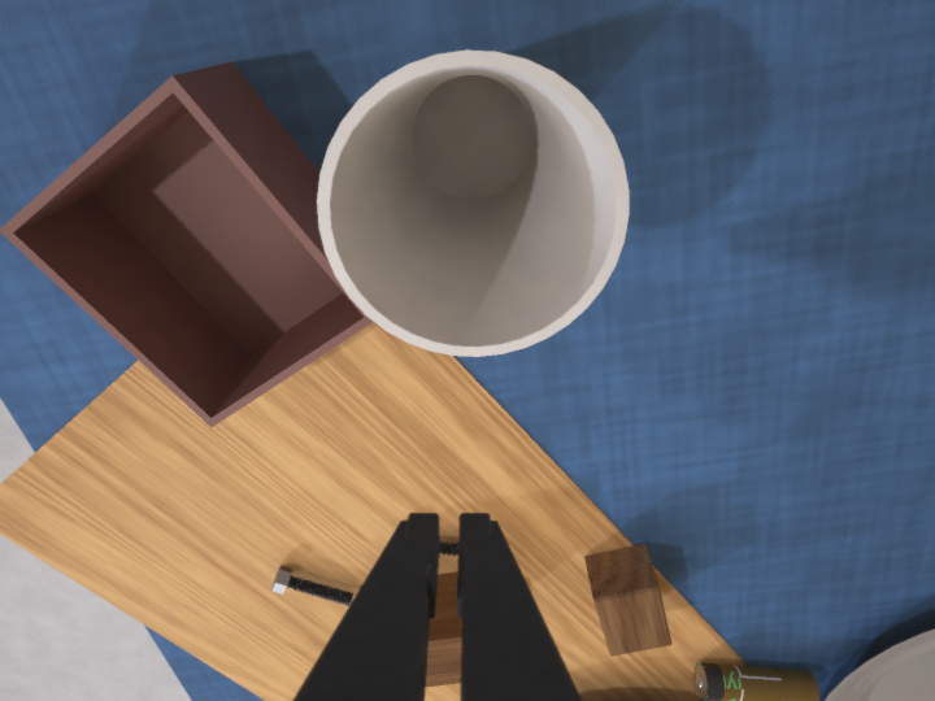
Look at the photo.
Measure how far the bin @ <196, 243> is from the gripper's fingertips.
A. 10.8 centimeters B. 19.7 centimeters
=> B
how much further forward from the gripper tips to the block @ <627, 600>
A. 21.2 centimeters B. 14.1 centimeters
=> B
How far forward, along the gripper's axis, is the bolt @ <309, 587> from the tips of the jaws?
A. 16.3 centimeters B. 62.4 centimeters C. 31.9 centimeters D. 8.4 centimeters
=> A
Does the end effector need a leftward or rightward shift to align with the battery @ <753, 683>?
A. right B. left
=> A
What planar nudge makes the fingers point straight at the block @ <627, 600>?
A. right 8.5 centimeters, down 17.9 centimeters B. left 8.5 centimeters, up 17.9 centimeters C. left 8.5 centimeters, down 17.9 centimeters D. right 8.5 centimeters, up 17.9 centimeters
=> A
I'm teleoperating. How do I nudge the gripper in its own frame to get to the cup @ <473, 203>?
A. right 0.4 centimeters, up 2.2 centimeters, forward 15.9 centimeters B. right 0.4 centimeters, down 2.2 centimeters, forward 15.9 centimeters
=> A
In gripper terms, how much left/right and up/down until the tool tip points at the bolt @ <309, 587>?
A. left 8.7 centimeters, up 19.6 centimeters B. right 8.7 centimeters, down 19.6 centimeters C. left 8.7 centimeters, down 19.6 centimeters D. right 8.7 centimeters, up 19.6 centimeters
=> C
